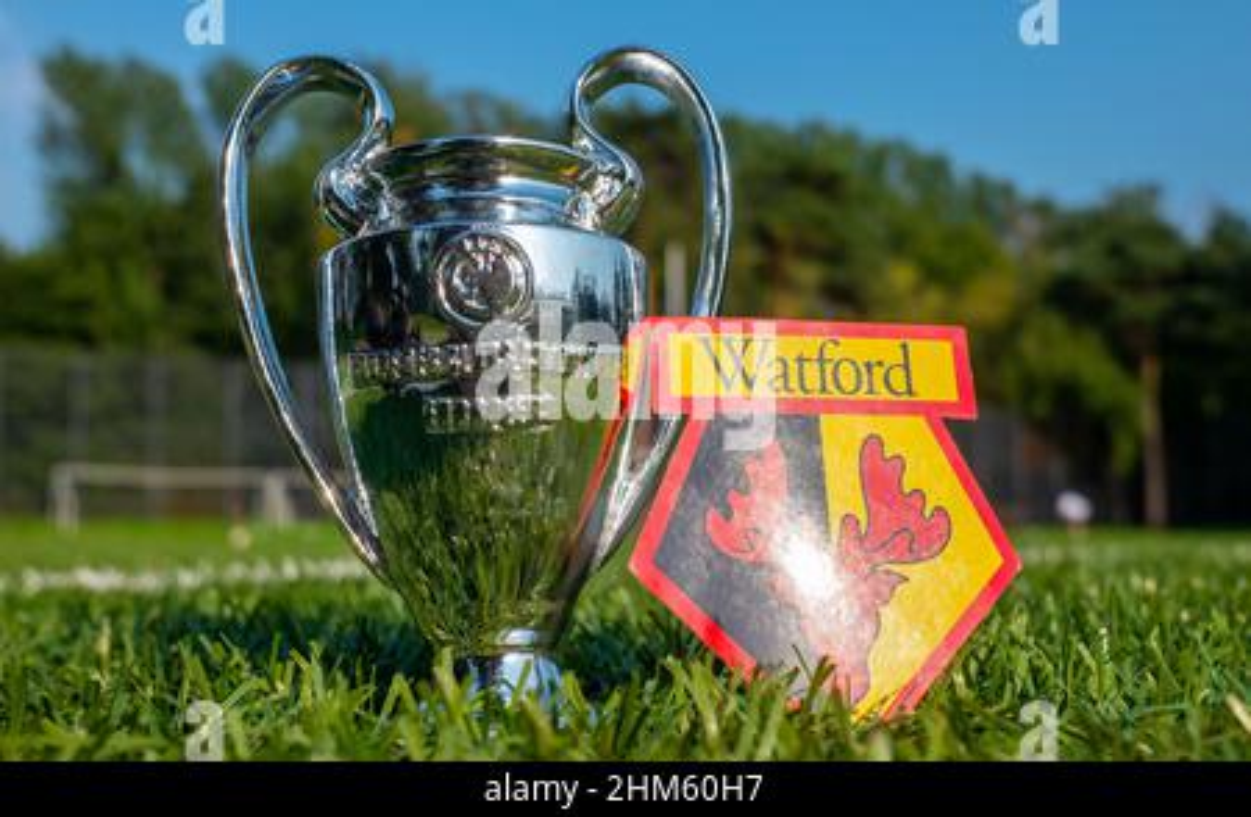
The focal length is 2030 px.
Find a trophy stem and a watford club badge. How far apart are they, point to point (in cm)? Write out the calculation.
Trophy stem: pixel (515, 668), depth ~ 46.9 cm
Watford club badge: pixel (821, 501), depth ~ 47.0 cm
Gap in the image plane ~ 8.0 cm
Depth gap = 47.0 - 46.9 = 0.1 cm
Straight-line distance = sqrt(gap in the image plane**2 + depth gap**2) = sqrt(8.0**2 + 0.1**2) = 8.0 cm
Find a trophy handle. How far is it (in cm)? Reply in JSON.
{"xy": [337, 212], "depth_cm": 47.9}
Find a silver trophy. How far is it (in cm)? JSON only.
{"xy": [465, 323], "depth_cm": 44.4}
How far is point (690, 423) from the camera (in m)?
0.474
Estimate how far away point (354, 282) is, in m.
0.457
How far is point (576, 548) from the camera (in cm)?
47.1
